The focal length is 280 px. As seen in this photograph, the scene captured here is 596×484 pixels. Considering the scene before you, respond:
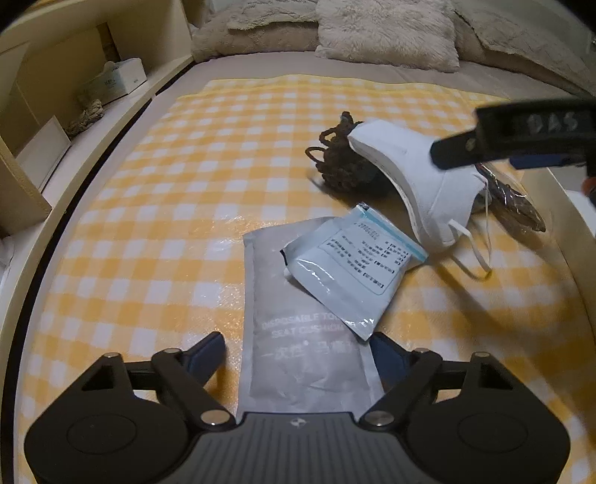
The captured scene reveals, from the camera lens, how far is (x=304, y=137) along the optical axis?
0.30m

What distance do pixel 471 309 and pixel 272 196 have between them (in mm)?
185

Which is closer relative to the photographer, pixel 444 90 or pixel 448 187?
pixel 448 187

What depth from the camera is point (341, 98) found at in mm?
367

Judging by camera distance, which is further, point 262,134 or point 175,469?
point 262,134

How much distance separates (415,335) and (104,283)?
23.3cm

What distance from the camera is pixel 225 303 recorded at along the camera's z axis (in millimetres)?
176

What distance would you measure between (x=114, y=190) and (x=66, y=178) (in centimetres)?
11.7

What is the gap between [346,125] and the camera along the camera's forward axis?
217 millimetres

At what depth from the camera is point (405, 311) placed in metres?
0.17

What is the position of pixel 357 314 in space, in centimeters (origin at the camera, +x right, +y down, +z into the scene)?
(3.2, 2.2, 14.3)

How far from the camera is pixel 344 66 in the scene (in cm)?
47.9

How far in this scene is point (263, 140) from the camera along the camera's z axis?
295 mm

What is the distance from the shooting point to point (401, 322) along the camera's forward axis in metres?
0.17

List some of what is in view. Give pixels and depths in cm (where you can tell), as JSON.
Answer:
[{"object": "dark braided cord", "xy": [339, 160]}, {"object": "small blue-edged pouch", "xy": [354, 268], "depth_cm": 15.8}, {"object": "clear wrapped packet", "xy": [517, 201]}, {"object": "white face mask", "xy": [417, 178], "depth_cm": 17.8}, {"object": "yellow checked cloth", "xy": [149, 223], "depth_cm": 21.9}, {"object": "grey toilet seat cushion pack", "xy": [298, 335], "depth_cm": 13.9}]

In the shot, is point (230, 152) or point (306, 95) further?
point (306, 95)

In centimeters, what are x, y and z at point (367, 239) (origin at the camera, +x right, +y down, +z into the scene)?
(4.5, -2.1, 17.6)

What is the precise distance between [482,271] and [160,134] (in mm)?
414
